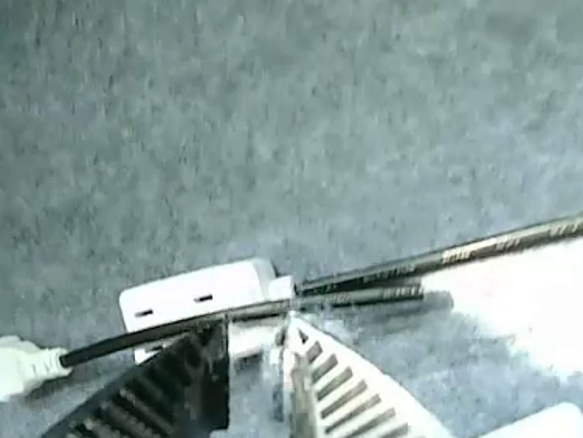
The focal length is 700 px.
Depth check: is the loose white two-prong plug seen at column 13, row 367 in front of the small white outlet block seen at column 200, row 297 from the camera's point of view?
no

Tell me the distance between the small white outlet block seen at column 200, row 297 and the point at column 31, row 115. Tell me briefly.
I get 0.097 meters.

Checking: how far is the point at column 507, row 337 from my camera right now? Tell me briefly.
About 0.197 meters from the camera.

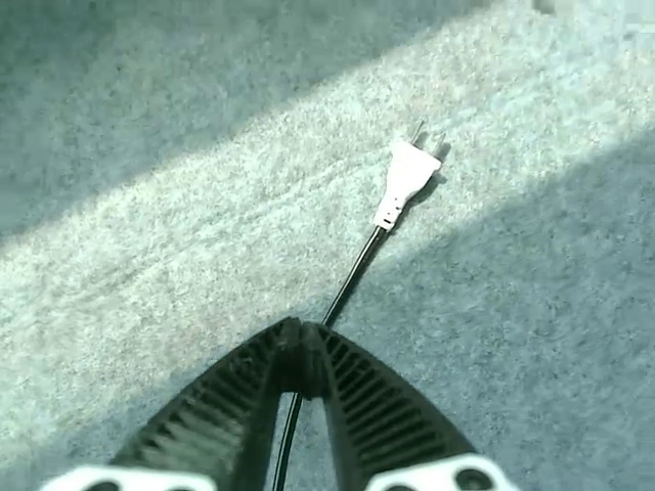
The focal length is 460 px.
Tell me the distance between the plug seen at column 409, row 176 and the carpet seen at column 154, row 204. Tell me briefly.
I get 0.120 meters.

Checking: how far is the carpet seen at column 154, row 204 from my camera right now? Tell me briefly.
About 0.214 meters from the camera.

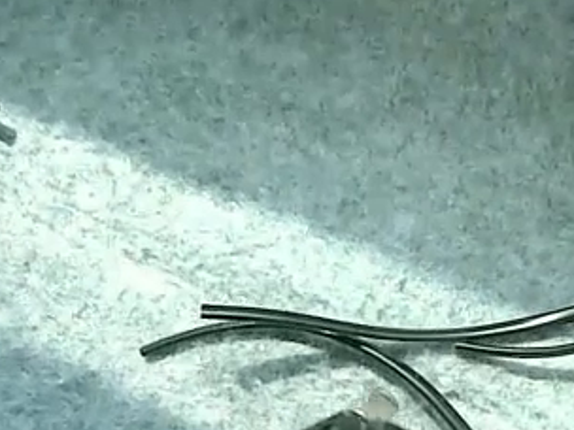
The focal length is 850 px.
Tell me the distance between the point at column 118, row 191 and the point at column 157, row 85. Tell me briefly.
I get 0.040 meters.

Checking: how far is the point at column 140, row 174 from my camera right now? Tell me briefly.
About 0.314 meters from the camera.

